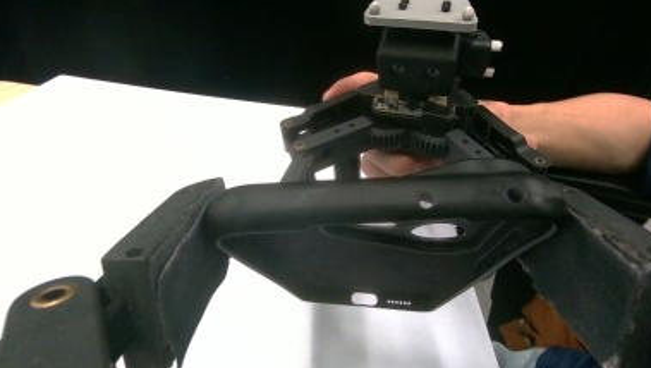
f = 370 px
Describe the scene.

A black gripper holds a dark, hollow case with cutouts, which looks like a phone case, between its two jaws. Below it is a white surface, and a person's hand and forearm are visible behind the gripper mechanism. The background is mostly black.

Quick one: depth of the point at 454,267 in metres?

0.109m

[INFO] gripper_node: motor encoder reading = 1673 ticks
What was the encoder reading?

The encoder reading was 1673 ticks.

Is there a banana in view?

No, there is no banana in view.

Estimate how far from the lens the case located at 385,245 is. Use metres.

0.101m

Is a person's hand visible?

Yes, behind the gripper.

